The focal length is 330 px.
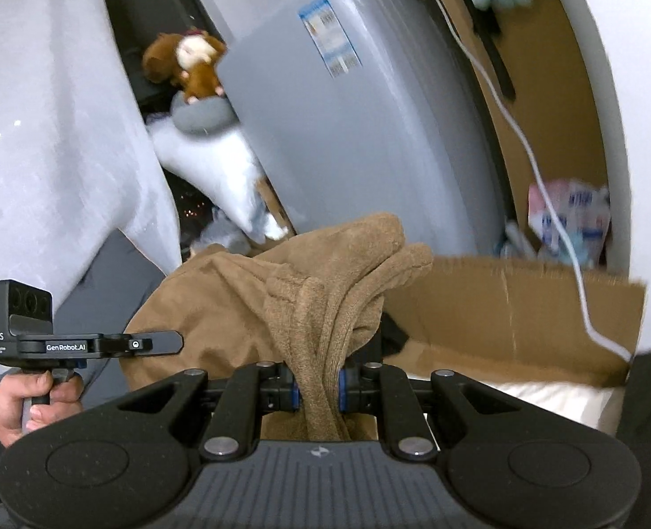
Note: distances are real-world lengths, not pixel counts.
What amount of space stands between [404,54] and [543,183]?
1.320ft

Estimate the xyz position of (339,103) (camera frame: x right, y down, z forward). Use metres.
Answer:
(0.026, -0.295, 0.552)

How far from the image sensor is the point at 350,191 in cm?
67.8

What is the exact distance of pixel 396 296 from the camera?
2.272ft

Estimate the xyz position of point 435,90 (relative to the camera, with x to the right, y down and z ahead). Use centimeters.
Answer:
(21.4, -33.8, 54.9)

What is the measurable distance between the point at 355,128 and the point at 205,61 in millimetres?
498

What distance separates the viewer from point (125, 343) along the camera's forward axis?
0.224m

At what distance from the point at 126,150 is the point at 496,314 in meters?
1.056

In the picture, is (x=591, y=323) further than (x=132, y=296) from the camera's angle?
No

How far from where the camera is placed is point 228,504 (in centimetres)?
4.0

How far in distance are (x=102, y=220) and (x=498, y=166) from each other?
1.081 meters

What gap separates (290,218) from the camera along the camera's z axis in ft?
2.897

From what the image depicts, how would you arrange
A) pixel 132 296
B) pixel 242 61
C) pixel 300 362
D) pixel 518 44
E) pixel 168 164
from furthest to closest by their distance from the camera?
1. pixel 168 164
2. pixel 132 296
3. pixel 242 61
4. pixel 518 44
5. pixel 300 362

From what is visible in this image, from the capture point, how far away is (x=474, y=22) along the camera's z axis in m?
0.460

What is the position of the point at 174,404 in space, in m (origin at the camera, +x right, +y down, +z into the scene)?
(-0.035, 0.032, 0.065)

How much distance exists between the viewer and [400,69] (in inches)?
18.88

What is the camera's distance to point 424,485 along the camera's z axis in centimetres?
4.4

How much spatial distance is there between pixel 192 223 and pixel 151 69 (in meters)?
0.561

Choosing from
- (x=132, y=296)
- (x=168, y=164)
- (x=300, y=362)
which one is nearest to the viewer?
(x=300, y=362)

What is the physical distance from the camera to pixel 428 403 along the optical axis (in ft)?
0.268

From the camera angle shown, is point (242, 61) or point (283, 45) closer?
point (283, 45)

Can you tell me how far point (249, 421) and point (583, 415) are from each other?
1.706 ft
